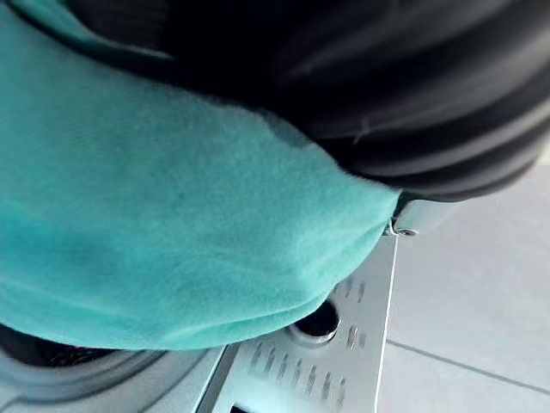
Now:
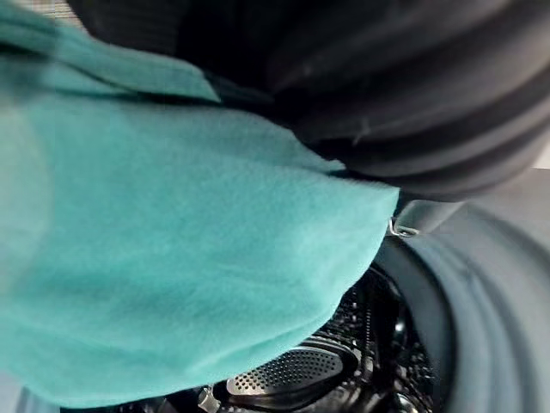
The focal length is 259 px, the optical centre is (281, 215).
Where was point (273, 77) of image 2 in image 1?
on the gripper
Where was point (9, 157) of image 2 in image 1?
out of view
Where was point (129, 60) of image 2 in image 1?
out of view
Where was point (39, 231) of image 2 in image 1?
out of view
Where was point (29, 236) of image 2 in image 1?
out of view
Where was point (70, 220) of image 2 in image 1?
out of view
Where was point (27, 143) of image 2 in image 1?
out of view
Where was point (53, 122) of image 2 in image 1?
out of view
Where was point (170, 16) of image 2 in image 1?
on the gripper
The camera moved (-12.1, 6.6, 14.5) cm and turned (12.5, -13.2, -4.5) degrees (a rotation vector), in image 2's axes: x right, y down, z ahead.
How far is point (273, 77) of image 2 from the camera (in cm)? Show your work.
Match in image 1: it moves with the camera, so can't triangulate
Depth ≈ 4.9 cm
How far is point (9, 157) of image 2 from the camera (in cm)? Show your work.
Match in image 1: out of view, so can't triangulate
Depth ≈ 4.1 cm
